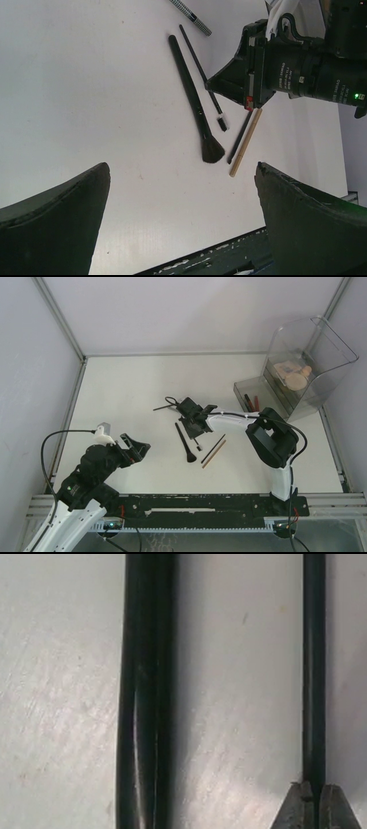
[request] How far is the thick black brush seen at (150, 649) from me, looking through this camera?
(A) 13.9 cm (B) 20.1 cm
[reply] A
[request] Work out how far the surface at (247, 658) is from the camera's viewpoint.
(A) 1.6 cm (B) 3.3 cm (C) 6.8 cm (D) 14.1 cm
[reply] D
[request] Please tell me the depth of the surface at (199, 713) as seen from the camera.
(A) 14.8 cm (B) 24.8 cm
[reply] A
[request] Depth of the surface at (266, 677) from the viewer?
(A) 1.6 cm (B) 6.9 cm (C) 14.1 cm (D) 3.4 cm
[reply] C
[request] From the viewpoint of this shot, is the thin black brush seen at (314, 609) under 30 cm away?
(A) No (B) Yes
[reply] B
